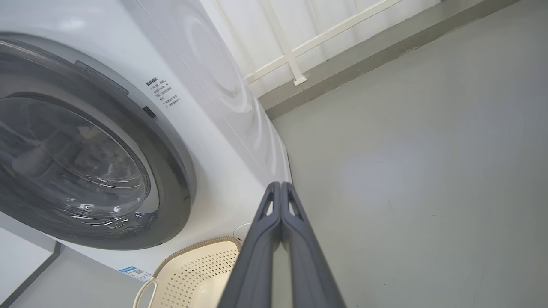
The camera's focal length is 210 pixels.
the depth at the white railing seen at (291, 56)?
102 cm.

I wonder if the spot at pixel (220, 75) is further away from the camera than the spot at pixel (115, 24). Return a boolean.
True

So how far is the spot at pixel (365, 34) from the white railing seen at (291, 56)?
42 cm.

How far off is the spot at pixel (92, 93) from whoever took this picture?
26 cm.

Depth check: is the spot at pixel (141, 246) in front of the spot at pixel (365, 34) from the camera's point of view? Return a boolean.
True

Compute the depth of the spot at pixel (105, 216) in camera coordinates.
45 cm.

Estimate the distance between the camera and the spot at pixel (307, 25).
98 cm.

